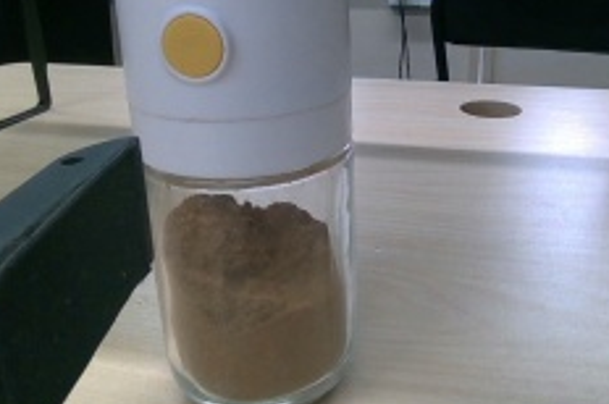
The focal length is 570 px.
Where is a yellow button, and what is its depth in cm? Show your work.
Pixel: (192, 43)
Endpoints: (170, 23), (217, 69)
Size in pixels = sqrt((217 - 170)^2 + (69 - 23)^2) = 66 px
Physical size ≈ 1.4 cm
Distance from the camera = focal length * physical size / size in pixels = 570 * 1.4 / 66 = 12.1 cm
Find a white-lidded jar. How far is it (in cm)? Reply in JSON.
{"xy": [232, 24], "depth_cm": 12.5}
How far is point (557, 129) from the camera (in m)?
0.419
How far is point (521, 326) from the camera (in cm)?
20.9
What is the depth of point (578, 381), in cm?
18.3
